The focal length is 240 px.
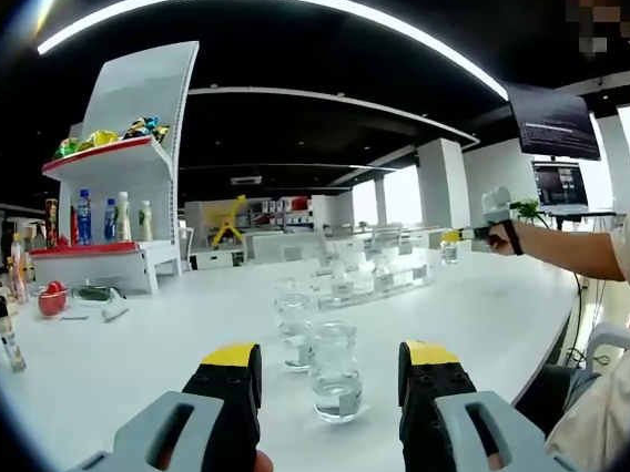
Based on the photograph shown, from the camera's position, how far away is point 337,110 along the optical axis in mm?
3327

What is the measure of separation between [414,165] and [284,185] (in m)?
3.457

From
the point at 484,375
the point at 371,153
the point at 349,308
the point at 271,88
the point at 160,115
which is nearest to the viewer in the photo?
the point at 484,375

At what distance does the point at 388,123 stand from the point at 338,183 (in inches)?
103.37

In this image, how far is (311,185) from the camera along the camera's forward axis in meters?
6.344

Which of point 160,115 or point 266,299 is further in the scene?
point 160,115

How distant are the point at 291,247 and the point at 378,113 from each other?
124.60 inches

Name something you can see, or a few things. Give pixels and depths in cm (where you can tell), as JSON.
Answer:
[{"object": "clear stepped reagent rack", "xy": [372, 280]}, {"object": "white display shelf", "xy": [133, 172], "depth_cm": 78.1}, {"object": "white table", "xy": [166, 349], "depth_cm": 28.8}]

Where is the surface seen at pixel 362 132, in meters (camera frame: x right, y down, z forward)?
(0.877, -1.967, 4.092)

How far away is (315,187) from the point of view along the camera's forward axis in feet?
20.422

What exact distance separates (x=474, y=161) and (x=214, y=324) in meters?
6.037

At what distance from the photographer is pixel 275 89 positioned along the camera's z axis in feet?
8.376

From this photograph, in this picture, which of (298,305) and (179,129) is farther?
(179,129)

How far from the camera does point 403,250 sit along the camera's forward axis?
0.598m

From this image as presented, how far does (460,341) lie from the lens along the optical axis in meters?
0.256

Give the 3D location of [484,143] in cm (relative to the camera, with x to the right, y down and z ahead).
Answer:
(386.4, -212.8, 406.1)

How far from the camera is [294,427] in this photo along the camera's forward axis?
156 millimetres

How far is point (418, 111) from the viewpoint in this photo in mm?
3289
